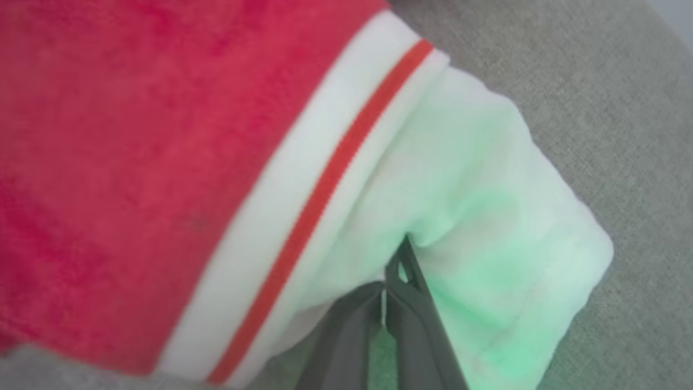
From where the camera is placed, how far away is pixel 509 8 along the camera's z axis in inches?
5.76

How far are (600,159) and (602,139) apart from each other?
0.035 ft

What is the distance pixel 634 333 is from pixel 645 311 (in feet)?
0.037

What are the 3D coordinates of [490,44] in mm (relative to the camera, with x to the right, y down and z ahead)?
(64, -68, 140)

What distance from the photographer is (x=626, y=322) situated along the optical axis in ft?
0.419

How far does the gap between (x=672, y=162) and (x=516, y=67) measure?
0.316ft

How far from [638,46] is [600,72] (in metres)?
0.035

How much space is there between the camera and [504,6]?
14.6 cm

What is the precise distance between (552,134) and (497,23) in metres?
0.057

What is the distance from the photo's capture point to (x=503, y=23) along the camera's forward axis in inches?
5.66

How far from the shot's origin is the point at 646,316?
13.0cm

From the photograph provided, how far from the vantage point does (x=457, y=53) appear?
136 mm

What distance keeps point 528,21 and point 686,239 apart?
0.129 meters

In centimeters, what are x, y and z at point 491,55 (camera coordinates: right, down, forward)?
(6.4, -6.2, 13.9)

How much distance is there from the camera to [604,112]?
145mm

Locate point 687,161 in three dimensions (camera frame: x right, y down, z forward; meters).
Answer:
(0.174, -0.017, 0.150)

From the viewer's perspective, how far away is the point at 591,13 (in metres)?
0.155

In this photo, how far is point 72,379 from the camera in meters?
0.102
